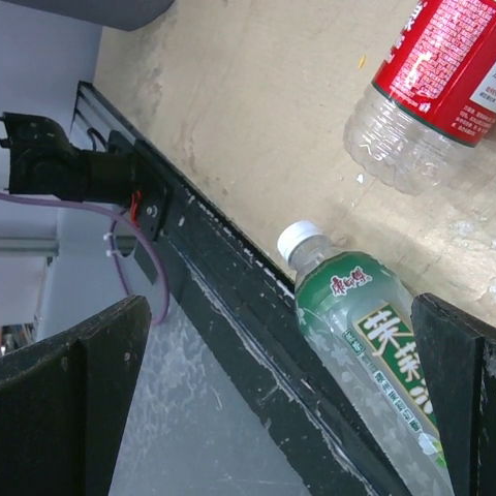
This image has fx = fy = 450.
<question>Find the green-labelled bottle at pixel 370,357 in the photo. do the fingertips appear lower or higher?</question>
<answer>higher</answer>
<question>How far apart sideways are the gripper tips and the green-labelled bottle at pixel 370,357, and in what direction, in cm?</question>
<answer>right 4.4cm</answer>
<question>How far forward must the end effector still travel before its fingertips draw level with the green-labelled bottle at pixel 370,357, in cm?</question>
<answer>1.7cm</answer>
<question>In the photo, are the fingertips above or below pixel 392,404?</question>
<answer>above</answer>
